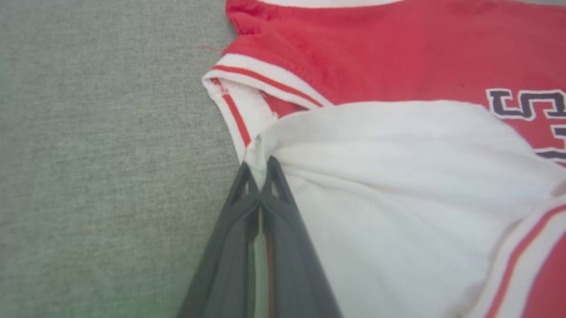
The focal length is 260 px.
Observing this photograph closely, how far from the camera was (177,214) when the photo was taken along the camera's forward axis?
0.099 metres

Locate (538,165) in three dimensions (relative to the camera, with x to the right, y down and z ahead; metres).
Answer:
(0.127, 0.003, 0.128)

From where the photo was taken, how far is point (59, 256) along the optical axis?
0.086 m

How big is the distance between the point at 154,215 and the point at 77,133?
0.170 feet

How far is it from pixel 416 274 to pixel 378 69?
0.107 metres

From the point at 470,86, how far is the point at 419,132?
6.4cm

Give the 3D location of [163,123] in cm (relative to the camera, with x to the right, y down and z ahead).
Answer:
(-5.4, -1.6, 11.3)

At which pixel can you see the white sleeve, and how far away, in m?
(408,186), 0.116 m

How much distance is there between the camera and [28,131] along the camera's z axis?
101 millimetres

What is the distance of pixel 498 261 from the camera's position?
0.358ft

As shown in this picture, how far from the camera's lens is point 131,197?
0.322ft

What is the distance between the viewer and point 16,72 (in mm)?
112

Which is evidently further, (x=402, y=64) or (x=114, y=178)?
(x=402, y=64)

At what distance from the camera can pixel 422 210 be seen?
0.114 metres

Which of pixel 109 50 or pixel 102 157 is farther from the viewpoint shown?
pixel 109 50

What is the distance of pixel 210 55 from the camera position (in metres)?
0.136

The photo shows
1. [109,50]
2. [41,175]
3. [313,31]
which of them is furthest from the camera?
[313,31]

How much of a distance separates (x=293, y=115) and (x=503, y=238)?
10.6cm
